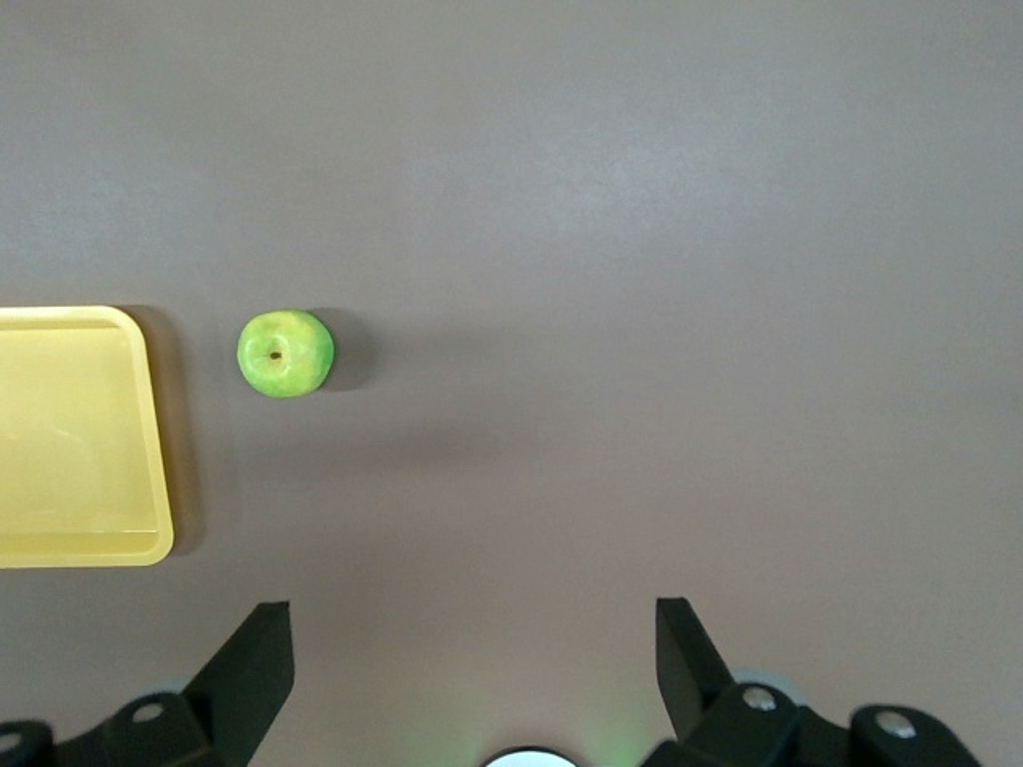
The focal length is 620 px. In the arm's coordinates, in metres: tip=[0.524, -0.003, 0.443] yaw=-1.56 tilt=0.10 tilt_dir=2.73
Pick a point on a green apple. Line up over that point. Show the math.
Green apple: at (285, 347)
Spot straight below the gripper: (517, 353)
Error right in the picture: about -0.199 m
Error up in the picture: about 0.019 m
Picture right, in the arm's axes = (cos(yaw), sin(yaw)) = (cos(-1.56), sin(-1.56)) = (0.011, -1.000)
Picture up, in the arm's axes = (-sin(yaw), cos(yaw)) = (1.000, 0.011)
Move = error right * picture right + error up * picture up = -0.199 * (0.011, -1.000) + 0.019 * (1.000, 0.011) = (0.017, 0.199) m
Goal = tip + move = (0.524, -0.003) + (0.017, 0.199) = (0.541, 0.196) m
Distance to move = sqrt(0.017^2 + 0.199^2) = 0.200 m
Lined up before moving (within 0.02 m)? 0.200 >= 0.02, so no
